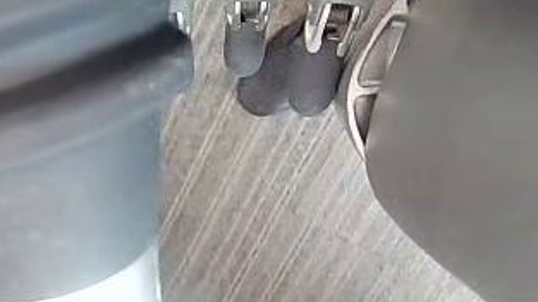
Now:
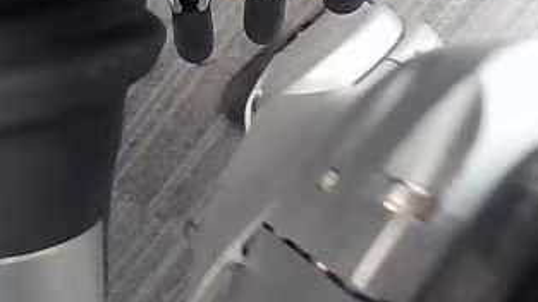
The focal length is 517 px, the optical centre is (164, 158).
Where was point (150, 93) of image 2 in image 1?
hidden
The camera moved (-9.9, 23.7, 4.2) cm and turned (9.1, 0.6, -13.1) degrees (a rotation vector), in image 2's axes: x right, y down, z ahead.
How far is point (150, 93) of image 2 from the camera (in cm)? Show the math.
Match in image 1: hidden, so can't triangulate
Depth by eye ≈ 60.7 cm
